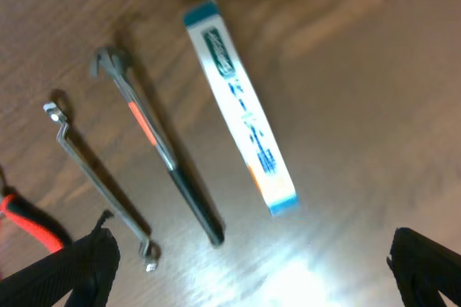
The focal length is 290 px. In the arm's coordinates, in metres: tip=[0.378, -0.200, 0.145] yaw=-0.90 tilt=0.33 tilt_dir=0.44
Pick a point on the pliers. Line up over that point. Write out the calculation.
Pliers: at (3, 204)
Spot straight below the gripper: (238, 168)
Gap right in the image ≈ -0.195 m
Gap up in the image ≈ -0.027 m
Image right, in the arm's axes = (cos(yaw), sin(yaw)) = (cos(-0.90), sin(-0.90)) = (0.622, -0.783)
Image up, in the arm's axes = (-sin(yaw), cos(yaw)) = (0.783, 0.622)
Move = gap right × image right + gap up × image up = -0.195 × (0.622, -0.783) + (-0.027) × (0.783, 0.622) = (-0.142, 0.136) m
Target = tip + move = (0.378, -0.200) + (-0.142, 0.136) = (0.236, -0.064) m
Distance to move = √((-0.142)² + 0.136²) = 0.197 m
Lined up to begin with (within 0.02 m)? 0.197 ≥ 0.02, so no
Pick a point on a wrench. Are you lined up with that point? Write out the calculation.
Wrench: at (150, 253)
Spot straight below the gripper: (238, 168)
Gap right in the image ≈ -0.079 m
Gap up in the image ≈ -0.077 m
Image right, in the arm's axes = (cos(yaw), sin(yaw)) = (cos(-0.90), sin(-0.90)) = (0.622, -0.783)
Image up, in the arm's axes = (-sin(yaw), cos(yaw)) = (0.783, 0.622)
Move = gap right × image right + gap up × image up = -0.079 × (0.622, -0.783) + (-0.077) × (0.783, 0.622) = (-0.109, 0.014) m
Target = tip + move = (0.378, -0.200) + (-0.109, 0.014) = (0.269, -0.186) m
Distance to move = √((-0.109)² + 0.014²) = 0.110 m
Lined up (within 0.02 m)? 0.110 ≥ 0.02, so no
